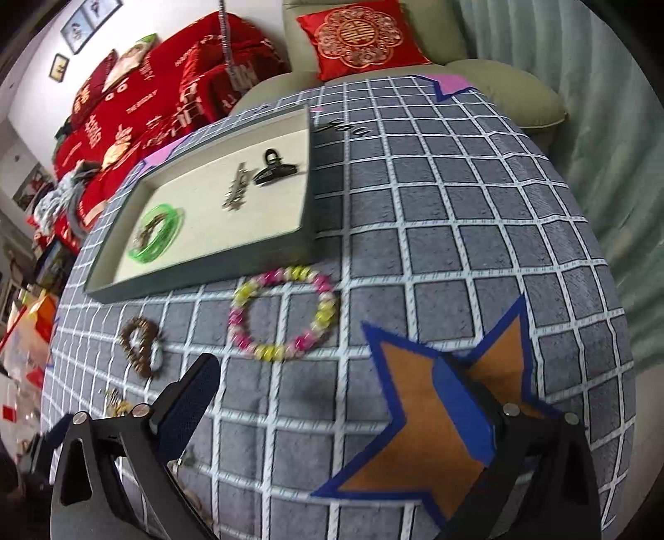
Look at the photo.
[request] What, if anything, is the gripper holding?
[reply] The gripper is not holding anything.
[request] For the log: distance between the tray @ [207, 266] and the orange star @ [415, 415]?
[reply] 0.163 metres
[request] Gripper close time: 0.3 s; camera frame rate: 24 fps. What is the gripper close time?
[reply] 0.3 s
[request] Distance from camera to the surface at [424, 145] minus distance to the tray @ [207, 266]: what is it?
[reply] 0.044 metres
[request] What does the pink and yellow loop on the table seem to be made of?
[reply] Beads
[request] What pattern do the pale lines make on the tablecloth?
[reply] A grid of squares
